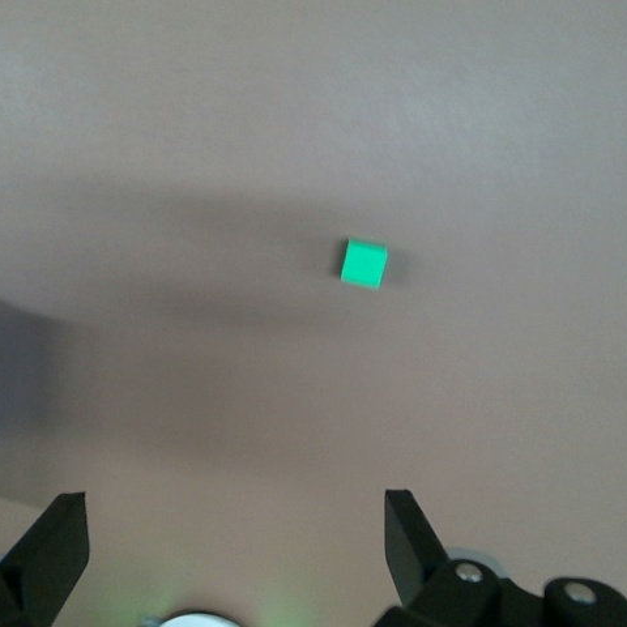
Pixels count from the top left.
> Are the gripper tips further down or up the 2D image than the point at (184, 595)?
up
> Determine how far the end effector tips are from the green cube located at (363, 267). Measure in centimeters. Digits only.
32.6
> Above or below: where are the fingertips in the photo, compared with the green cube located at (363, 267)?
below
